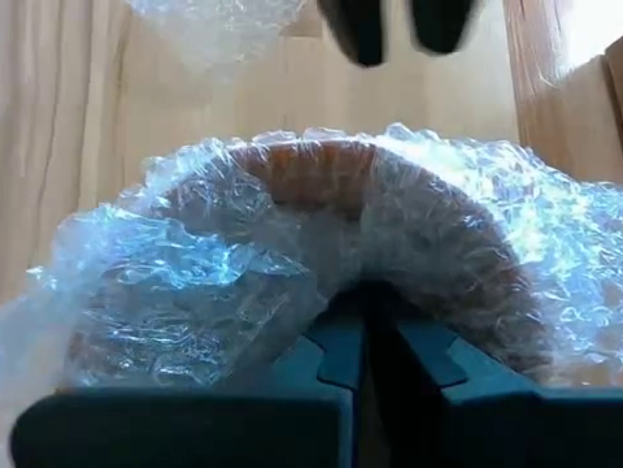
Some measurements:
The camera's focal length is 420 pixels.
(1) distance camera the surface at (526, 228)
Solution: 9.1 cm.
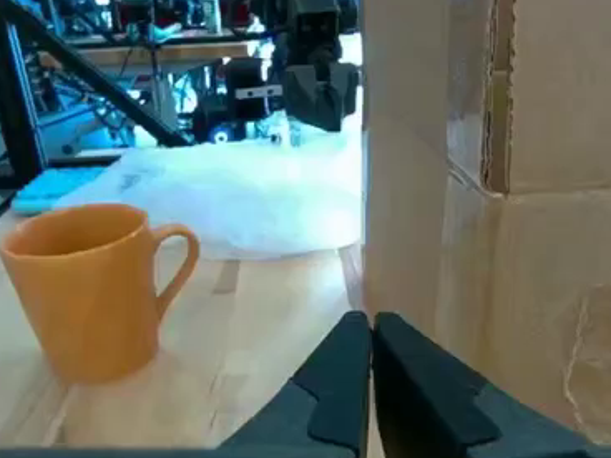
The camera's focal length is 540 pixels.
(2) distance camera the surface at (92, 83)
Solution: 71.0 cm.
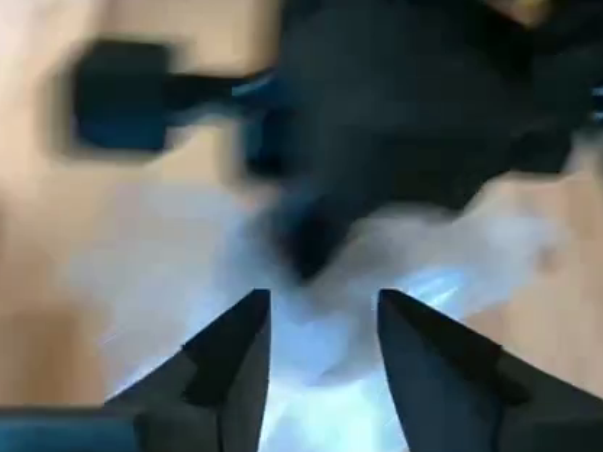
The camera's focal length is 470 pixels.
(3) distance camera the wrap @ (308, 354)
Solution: 29.5 cm.
